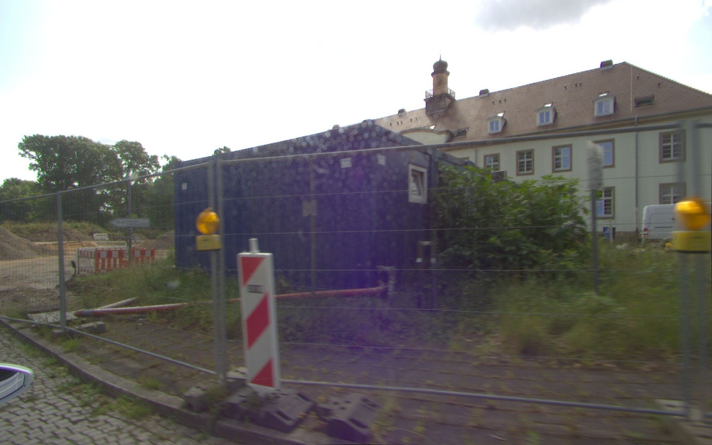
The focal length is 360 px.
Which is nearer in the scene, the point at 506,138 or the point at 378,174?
the point at 506,138

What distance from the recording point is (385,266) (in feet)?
19.2

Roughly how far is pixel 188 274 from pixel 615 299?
704cm

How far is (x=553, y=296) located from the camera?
5.11 meters

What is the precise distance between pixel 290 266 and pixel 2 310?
5.26m

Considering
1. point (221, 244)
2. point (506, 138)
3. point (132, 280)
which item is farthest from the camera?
point (132, 280)

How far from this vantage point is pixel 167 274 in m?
7.90

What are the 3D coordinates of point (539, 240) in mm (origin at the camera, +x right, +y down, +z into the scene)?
(3555, 202, 7068)

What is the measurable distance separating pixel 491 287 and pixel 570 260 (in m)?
1.27

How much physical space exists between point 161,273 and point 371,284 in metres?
4.95

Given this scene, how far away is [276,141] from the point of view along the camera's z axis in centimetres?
716

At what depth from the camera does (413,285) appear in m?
6.26

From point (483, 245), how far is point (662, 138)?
96.6ft

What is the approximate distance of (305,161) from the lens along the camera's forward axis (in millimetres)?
6617

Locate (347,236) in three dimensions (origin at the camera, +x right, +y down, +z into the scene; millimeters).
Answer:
(-151, 122, 6099)

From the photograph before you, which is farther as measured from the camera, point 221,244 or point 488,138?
point 221,244

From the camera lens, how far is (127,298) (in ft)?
22.7

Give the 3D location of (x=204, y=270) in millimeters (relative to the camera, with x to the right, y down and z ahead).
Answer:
(-3272, 845, 7861)

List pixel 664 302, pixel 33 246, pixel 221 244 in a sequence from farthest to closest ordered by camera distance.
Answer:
pixel 33 246, pixel 664 302, pixel 221 244

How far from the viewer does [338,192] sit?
6190 mm

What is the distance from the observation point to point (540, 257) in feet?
20.0

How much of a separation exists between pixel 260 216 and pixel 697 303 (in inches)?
270
